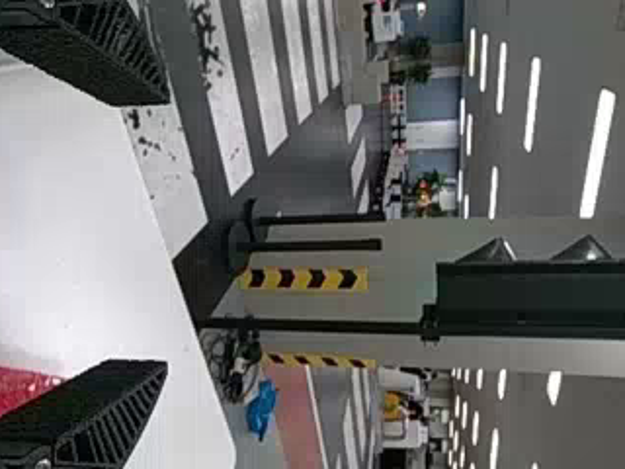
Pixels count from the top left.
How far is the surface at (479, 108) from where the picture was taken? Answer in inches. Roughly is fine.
around 392 inches
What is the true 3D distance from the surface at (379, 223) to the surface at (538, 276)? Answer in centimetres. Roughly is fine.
around 158 centimetres
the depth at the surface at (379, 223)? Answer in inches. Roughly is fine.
around 120 inches
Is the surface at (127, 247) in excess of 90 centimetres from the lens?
no
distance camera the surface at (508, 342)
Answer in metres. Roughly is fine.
around 2.44 metres
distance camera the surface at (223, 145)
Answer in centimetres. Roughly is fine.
around 248 centimetres
